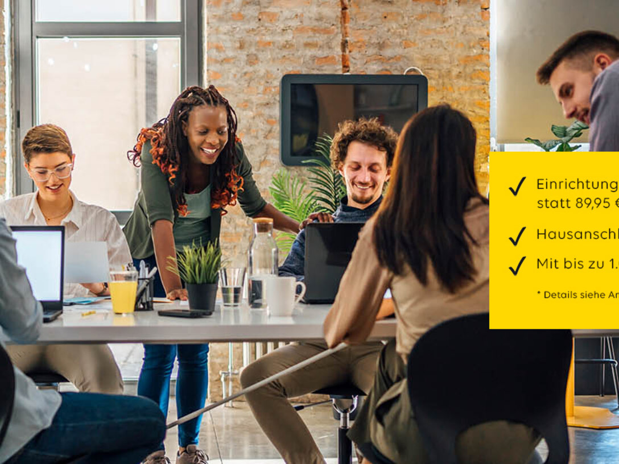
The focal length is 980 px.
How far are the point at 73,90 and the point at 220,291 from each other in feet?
9.23

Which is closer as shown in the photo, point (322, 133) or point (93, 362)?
point (93, 362)

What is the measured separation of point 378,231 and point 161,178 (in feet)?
4.65

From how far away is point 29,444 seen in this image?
1.75m

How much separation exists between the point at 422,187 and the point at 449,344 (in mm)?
323

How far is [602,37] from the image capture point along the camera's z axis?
207 centimetres

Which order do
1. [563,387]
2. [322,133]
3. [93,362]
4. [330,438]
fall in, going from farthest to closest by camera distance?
[322,133] → [330,438] → [93,362] → [563,387]

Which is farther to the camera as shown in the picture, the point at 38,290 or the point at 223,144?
the point at 223,144

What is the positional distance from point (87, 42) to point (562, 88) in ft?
11.3

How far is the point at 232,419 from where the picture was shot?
14.7 ft

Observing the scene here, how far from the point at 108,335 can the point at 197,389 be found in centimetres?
114

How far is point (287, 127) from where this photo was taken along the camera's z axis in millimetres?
4808

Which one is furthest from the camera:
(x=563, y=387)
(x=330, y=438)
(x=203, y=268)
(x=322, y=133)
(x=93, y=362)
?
(x=322, y=133)

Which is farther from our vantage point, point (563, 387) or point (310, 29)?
point (310, 29)

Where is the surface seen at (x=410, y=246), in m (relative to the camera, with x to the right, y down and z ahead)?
(0.19, 0.03, 1.85)

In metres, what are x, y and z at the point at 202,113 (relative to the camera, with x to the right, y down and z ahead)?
(-0.34, -0.38, 3.10)

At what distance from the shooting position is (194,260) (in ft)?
7.95

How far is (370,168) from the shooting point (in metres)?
3.22

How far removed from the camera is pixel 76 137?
5.07 meters

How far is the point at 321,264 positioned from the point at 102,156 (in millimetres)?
2777

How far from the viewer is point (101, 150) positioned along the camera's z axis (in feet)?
16.7

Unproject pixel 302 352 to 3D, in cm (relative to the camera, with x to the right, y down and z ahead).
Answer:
(-2, 35, 287)

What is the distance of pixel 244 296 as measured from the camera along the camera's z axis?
2642 millimetres
